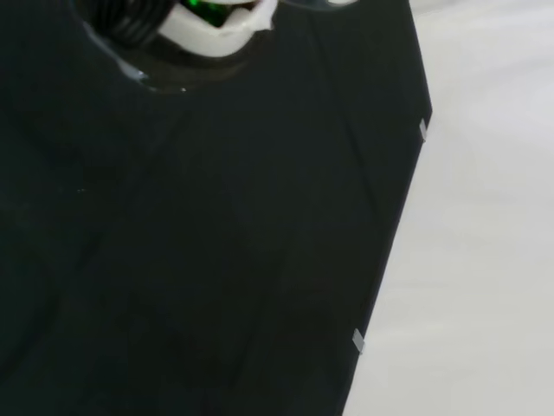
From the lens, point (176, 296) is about 16.9 in away.
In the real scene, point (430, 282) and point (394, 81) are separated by 12.8 in, point to point.
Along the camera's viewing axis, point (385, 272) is 32.7 in out.
